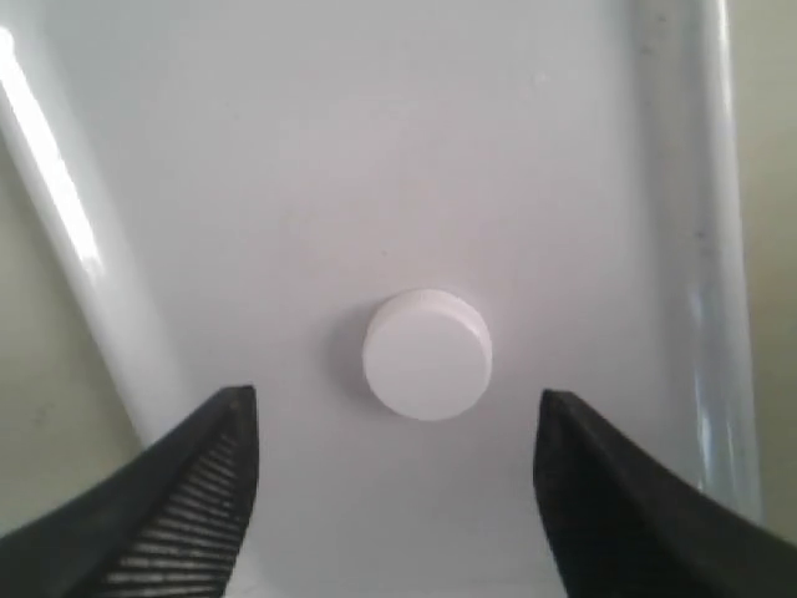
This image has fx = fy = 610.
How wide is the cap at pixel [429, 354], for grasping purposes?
Something like 3.9 centimeters.
